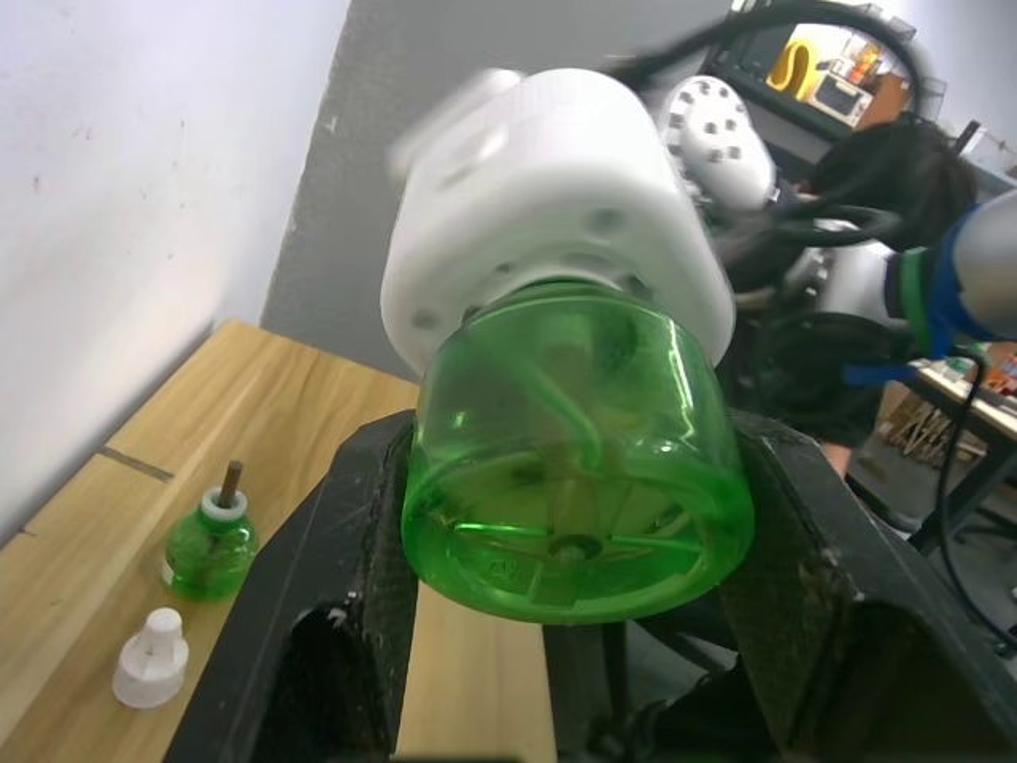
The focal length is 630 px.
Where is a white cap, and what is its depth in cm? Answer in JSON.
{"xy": [153, 658], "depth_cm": 25.0}
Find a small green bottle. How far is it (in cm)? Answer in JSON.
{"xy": [213, 544], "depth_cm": 29.4}
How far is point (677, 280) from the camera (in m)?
0.100
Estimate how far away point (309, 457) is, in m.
0.428
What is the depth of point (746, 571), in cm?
7.7
